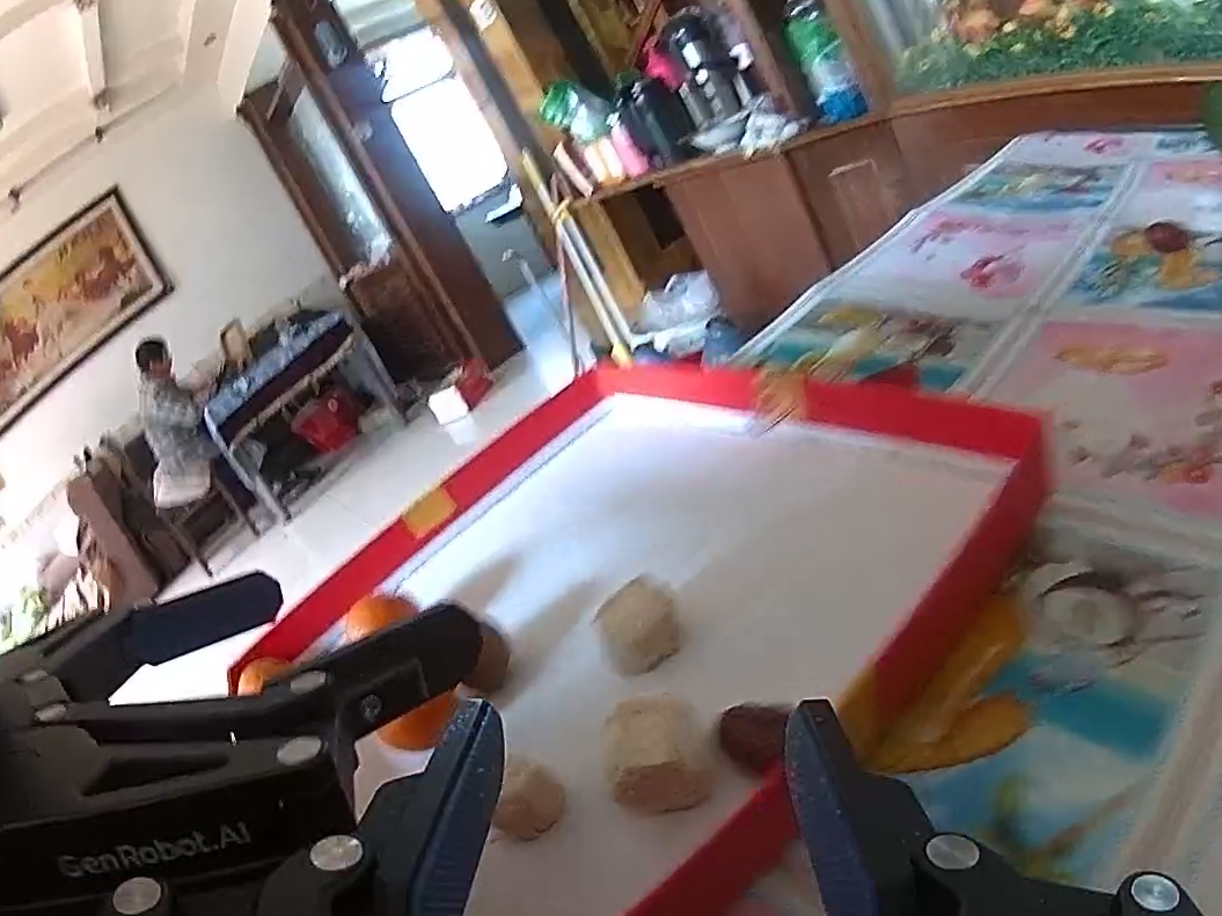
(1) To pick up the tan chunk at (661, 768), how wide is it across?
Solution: 25 mm.
